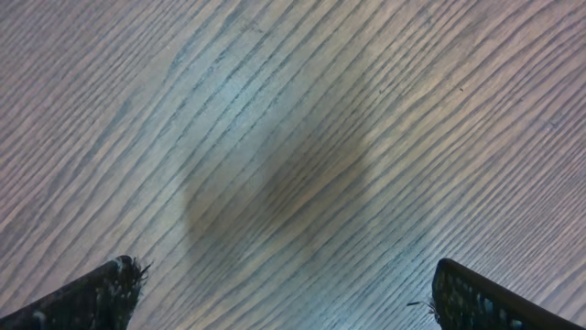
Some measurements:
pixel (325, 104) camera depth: 185 millimetres
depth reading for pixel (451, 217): 194 millimetres
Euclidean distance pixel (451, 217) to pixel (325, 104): 111 millimetres
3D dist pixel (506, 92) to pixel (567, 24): 56 millimetres
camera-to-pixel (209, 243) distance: 189 millimetres
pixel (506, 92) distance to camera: 189 millimetres
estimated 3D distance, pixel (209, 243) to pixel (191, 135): 69 millimetres
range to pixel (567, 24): 187 millimetres
